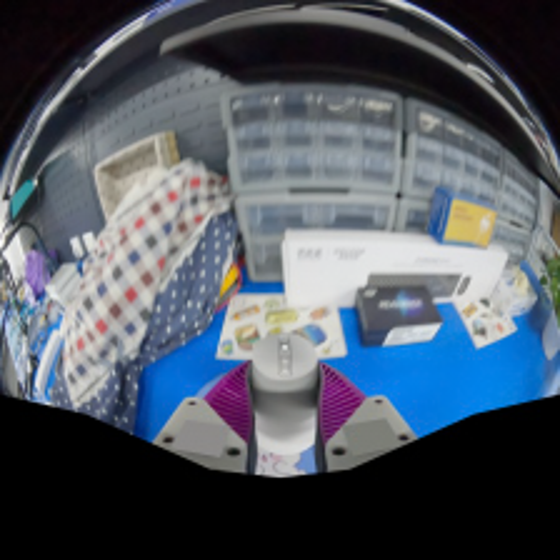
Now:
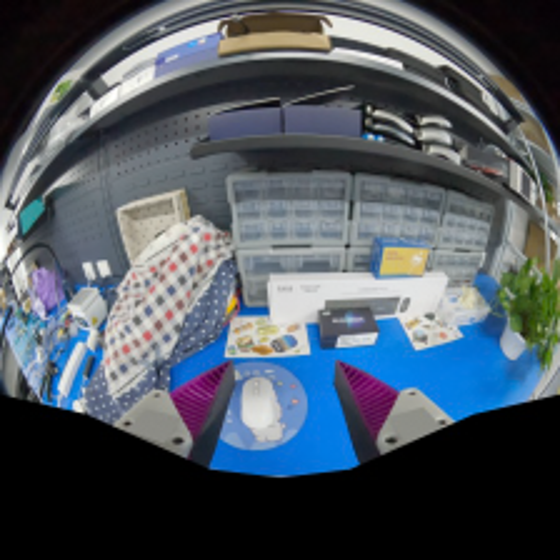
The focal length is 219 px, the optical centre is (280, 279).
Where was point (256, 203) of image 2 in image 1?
[264, 126]
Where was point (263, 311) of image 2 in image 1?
[276, 288]
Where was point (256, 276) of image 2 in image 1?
[265, 236]
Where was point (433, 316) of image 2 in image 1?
[488, 302]
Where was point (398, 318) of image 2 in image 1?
[454, 303]
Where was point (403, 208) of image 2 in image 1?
[465, 155]
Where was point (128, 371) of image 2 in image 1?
[87, 373]
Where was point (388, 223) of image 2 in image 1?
[449, 171]
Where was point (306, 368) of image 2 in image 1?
hidden
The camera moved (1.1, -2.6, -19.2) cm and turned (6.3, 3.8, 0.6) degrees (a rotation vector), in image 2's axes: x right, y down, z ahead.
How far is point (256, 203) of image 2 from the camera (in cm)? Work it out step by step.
In image 1: (264, 126)
Lens distortion: too large to triangulate
Estimated depth ~ 48.6 cm
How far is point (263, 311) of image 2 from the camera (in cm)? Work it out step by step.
In image 1: (276, 288)
Lens distortion: small
Without the rotation = (276, 288) rotated by (-6.3, -3.8, -0.6) degrees = (262, 313)
Disparity in y = 313 - 311 = 2 px, too small to triangulate
Estimated depth ~ 64.2 cm
